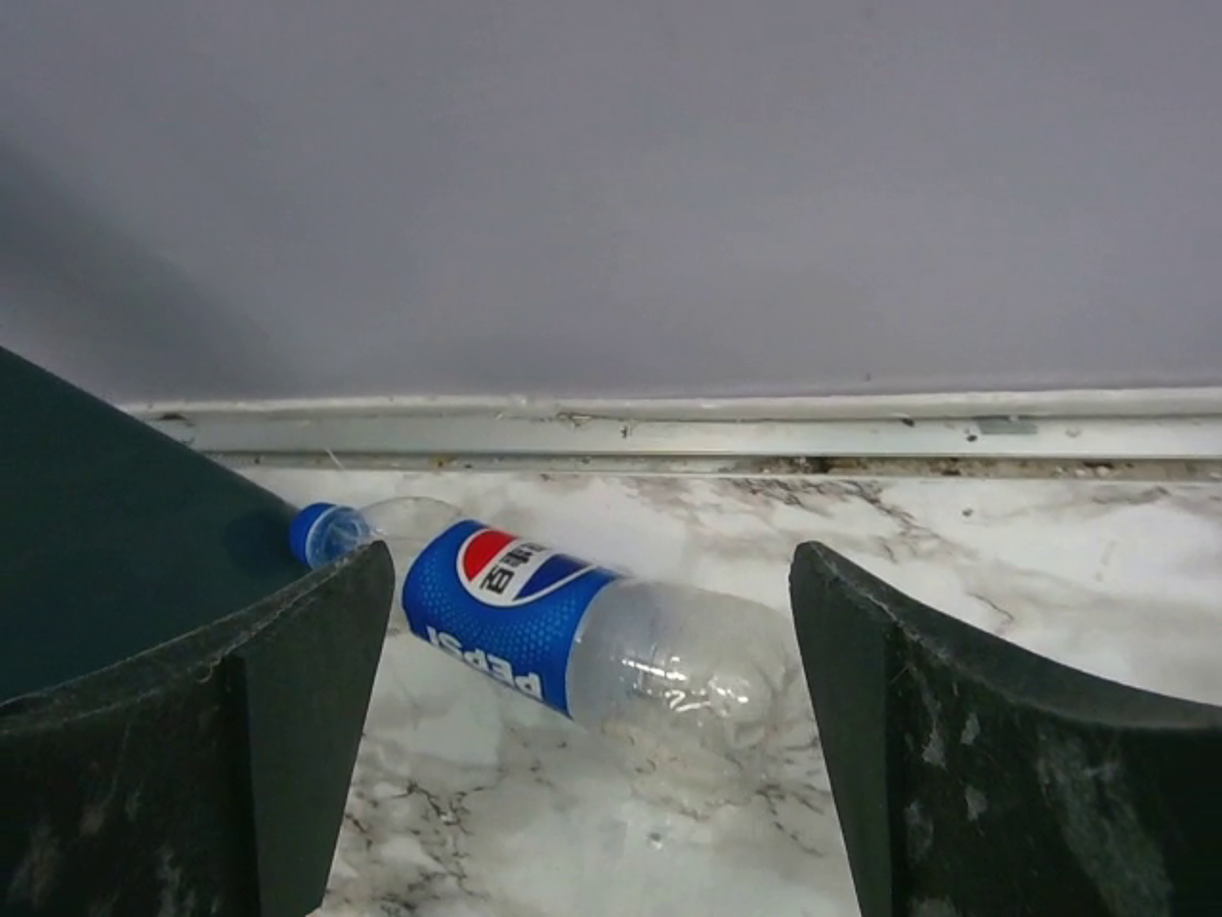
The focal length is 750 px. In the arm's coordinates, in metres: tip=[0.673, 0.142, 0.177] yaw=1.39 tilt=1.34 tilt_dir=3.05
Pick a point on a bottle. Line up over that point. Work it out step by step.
Bottle: at (680, 673)
Where the gripper would land: (721, 663)
Offset right in the picture: about -0.014 m
Offset up in the picture: about -0.003 m
Picture right, in the arm's axes = (cos(yaw), sin(yaw)) = (cos(1.39), sin(1.39)) = (0.180, 0.984)
Picture up, in the arm's axes = (-sin(yaw), cos(yaw)) = (-0.984, 0.180)
Move = offset right * picture right + offset up * picture up = -0.014 * (0.180, 0.984) + (-0.003) * (-0.984, 0.180) = (0.000, -0.014) m
New position = tip + move = (0.673, 0.142) + (0.000, -0.014) = (0.673, 0.128) m
Distance to move = sqrt(0.000^2 + (-0.014)^2) = 0.014 m
Lined up already (within 0.02 m)? 0.014 < 0.02, so yes
